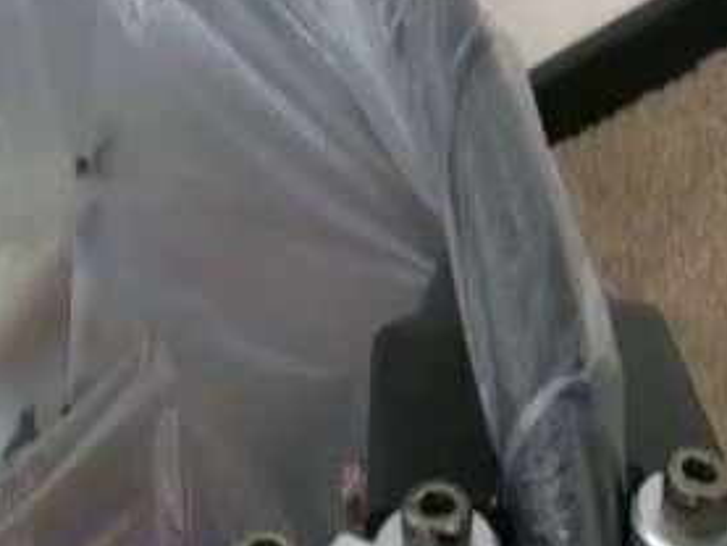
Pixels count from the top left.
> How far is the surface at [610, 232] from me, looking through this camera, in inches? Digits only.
19.7
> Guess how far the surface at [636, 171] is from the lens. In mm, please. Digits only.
503
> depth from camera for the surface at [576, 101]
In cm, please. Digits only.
51.8
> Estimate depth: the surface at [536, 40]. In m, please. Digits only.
0.497
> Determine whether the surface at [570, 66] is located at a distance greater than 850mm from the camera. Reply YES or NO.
NO.
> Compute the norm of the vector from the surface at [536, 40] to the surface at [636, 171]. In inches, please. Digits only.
3.3
